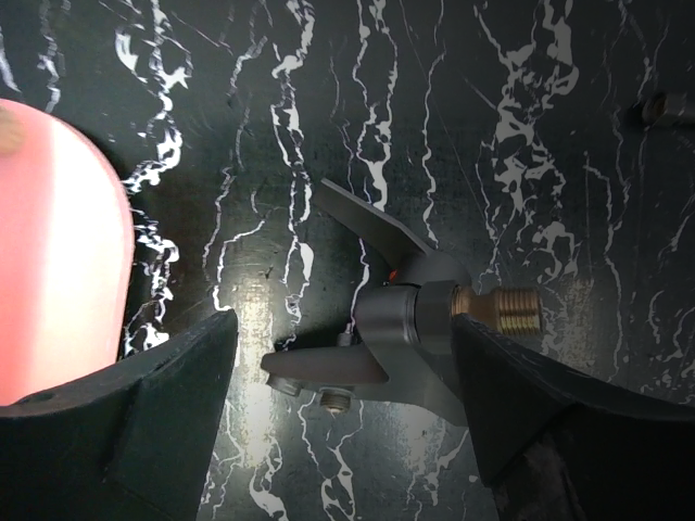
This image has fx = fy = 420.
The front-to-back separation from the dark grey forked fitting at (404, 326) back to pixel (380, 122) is 12.5 centimeters.
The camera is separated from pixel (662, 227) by 30.9 centimeters.
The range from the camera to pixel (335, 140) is 30.3 centimeters.
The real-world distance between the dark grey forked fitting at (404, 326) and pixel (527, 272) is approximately 17.3 centimeters.
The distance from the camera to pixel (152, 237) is 30.7 centimeters.
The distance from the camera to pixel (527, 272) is 31.1 centimeters.
